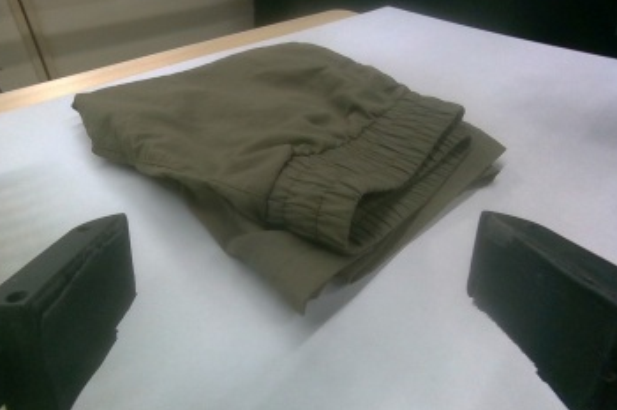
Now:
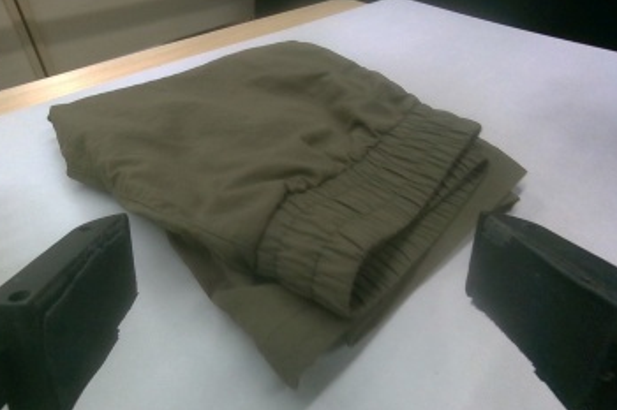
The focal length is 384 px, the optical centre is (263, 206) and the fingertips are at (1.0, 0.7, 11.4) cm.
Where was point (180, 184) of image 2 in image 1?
[197, 154]
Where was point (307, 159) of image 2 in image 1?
[310, 131]
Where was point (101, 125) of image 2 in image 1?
[124, 107]
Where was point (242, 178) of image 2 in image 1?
[253, 146]
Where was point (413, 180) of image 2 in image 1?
[404, 153]
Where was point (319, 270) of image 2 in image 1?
[323, 210]
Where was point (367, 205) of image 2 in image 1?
[363, 168]
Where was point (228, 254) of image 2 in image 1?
[242, 203]
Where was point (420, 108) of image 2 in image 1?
[410, 95]
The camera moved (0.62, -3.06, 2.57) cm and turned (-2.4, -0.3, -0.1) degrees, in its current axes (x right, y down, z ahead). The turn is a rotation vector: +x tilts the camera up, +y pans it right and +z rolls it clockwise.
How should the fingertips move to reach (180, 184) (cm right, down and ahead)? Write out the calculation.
Match in image 1: (197, 154)
Lens distortion: small
Corrected for the turn = (197, 154) rotated by (2.4, 0.3, 0.1) degrees = (199, 137)
Disparity in y = 137 - 184 = -47 px
Pixels from centre = 137 - 206 = -69 px
Depth = (focal length * move down - pixels from centre * move ahead) / disparity = (384 * (-3.06) - (-69) * 2.57) / (-47) = (-1175.04 - (-177.33)) / (-47) = -997.71 / (-47) = 21.2 cm
Right of the camera = (x - centre x) * depth / focal length = (180 - 263) * 21.2 / 384 = -4.6 cm
Down from the camera = (y - centre y) * depth / focal length = (184 - 206) * 21.2 / 384 = -1.2 cm
Offset = (right, down, depth) - fingertips = (-4.6, -1.2, 21.2) - (1.0, 0.7, 11.4) = (-5.6, -1.9, 9.8) cm
Would the fingertips close on that exact spot? no
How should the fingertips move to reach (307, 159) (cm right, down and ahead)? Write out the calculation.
Match in image 1: (310, 131)
Lens distortion: small
Corrected for the turn = (310, 131) rotated by (2.4, 0.3, 0.1) degrees = (313, 114)
Disparity in y = 114 - 159 = -45 px
Pixels from centre = 114 - 206 = -92 px
Depth = (focal length * move down - pixels from centre * move ahead) / disparity = (384 * (-3.06) - (-92) * 2.57) / (-45) = (-1175.04 - (-236.44)) / (-45) = -938.6 / (-45) = 20.9 cm
Right of the camera = (x - centre x) * depth / focal length = (307 - 263) * 20.9 / 384 = 2.4 cm
Down from the camera = (y - centre y) * depth / focal length = (159 - 206) * 20.9 / 384 = -2.6 cm
Offset = (right, down, depth) - fingertips = (2.4, -2.6, 20.9) - (1.0, 0.7, 11.4) = (1.4, -3.3, 9.5) cm
Would the fingertips close on that exact spot? no
